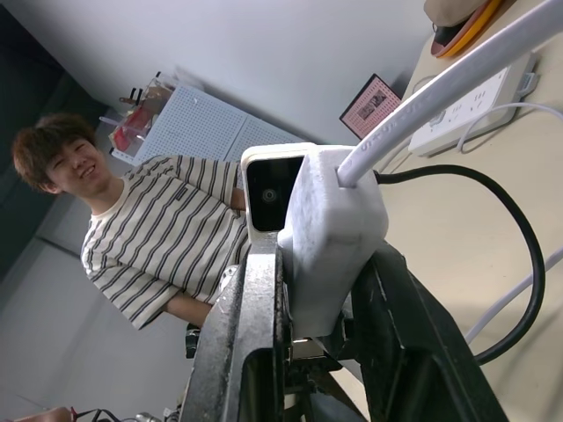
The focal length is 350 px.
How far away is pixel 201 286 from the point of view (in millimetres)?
1016

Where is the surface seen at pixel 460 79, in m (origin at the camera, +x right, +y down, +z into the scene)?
(0.032, -0.023, 0.059)

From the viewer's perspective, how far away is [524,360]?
0.235m

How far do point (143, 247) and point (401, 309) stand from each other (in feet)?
3.361

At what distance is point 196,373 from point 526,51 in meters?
0.077

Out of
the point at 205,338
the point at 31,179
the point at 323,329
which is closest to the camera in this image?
the point at 205,338

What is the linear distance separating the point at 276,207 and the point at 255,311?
0.365 ft

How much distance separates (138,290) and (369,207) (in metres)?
1.044

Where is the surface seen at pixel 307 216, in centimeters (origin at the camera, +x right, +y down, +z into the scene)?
(0.7, 0.1, 7.6)

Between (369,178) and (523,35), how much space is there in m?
0.035

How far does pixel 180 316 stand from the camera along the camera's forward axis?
3.360ft

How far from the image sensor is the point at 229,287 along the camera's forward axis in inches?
2.97

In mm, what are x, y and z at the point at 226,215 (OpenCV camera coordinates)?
(-154, 16, 1066)

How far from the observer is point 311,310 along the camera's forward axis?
0.295 ft

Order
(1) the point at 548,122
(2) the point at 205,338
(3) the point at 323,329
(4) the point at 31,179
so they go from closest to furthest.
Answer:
(2) the point at 205,338 < (3) the point at 323,329 < (1) the point at 548,122 < (4) the point at 31,179

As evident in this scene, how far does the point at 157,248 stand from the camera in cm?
100.1

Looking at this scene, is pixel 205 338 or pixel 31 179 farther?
pixel 31 179

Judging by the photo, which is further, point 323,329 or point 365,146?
point 323,329

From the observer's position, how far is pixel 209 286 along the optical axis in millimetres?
1017

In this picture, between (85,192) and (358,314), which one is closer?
(358,314)

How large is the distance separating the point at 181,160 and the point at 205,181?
0.353ft

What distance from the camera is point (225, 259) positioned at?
1014 millimetres

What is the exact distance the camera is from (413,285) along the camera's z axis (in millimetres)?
71
